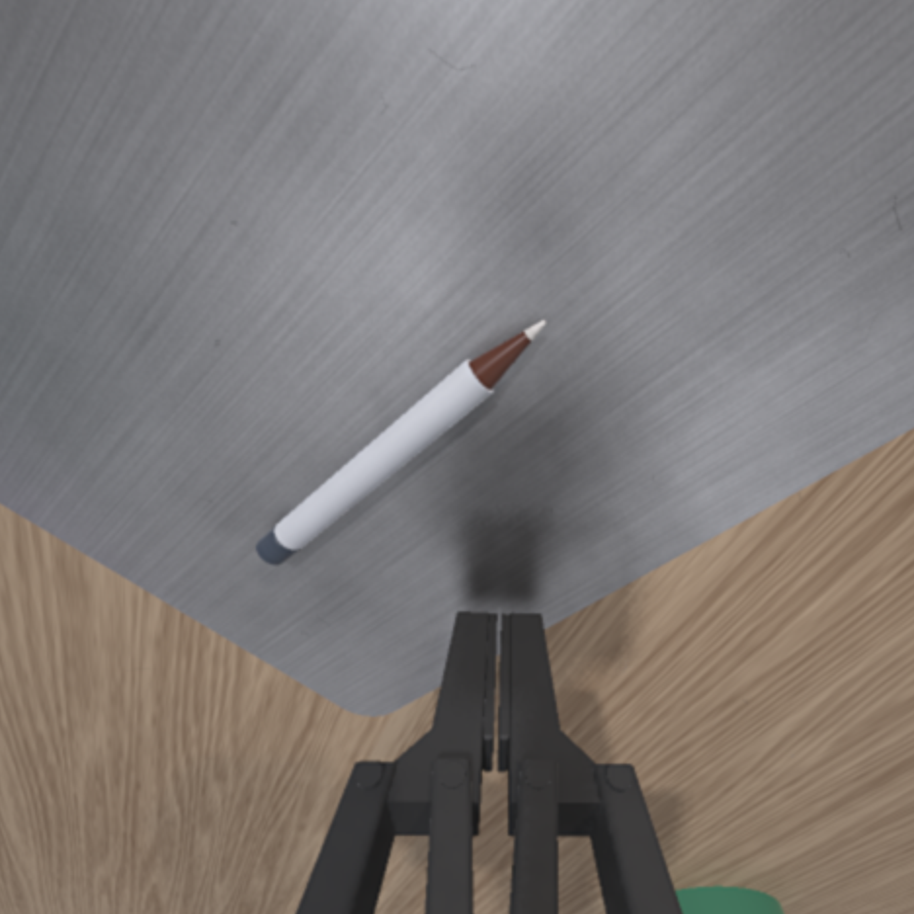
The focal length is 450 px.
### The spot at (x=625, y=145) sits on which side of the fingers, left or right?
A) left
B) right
B

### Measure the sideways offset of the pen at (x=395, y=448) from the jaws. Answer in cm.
2.0 centimetres to the left

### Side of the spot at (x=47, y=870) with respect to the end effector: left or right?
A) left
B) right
A

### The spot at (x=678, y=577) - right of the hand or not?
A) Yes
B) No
A

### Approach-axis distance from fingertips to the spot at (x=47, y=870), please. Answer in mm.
13 millimetres

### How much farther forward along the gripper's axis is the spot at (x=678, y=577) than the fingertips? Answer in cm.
0.7 centimetres

